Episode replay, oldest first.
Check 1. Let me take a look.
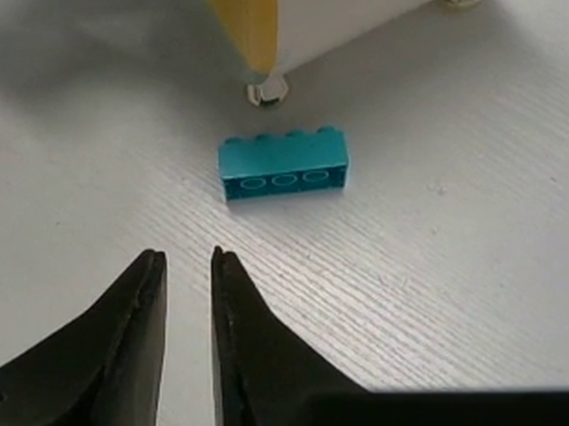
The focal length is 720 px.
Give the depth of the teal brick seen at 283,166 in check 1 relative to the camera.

approx. 35.7cm

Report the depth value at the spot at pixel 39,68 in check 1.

approx. 41.0cm

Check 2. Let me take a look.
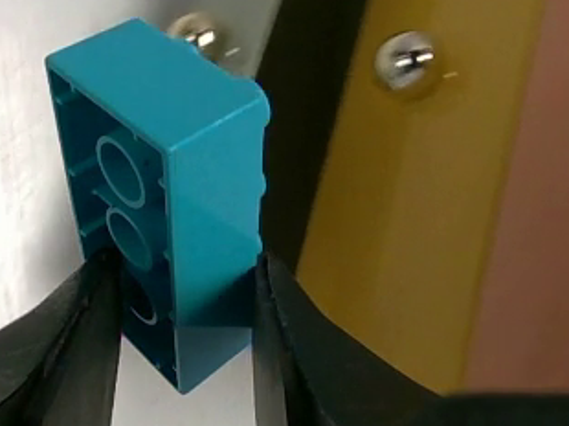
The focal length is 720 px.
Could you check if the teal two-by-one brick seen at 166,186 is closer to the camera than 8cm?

no

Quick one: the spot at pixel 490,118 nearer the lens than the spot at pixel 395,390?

no

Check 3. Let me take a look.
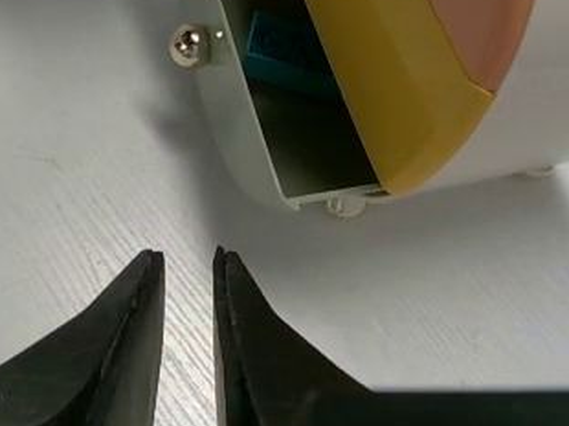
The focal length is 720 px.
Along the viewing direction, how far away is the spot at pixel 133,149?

approx. 39.6cm

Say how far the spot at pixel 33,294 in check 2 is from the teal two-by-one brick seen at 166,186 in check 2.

approx. 21.8cm

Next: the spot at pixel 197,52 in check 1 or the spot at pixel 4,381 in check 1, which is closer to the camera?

the spot at pixel 4,381 in check 1

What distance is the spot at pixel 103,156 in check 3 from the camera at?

approx. 39.0cm

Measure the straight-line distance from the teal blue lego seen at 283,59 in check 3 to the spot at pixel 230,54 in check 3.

approx. 6.7cm

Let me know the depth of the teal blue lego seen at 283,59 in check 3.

approx. 38.7cm

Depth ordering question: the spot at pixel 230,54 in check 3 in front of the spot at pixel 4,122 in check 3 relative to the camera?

yes

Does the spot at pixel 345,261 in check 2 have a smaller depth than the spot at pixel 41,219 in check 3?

yes

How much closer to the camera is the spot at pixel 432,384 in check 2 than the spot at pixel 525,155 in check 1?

17.8cm

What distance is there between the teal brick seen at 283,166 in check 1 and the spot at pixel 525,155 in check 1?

approx. 13.1cm

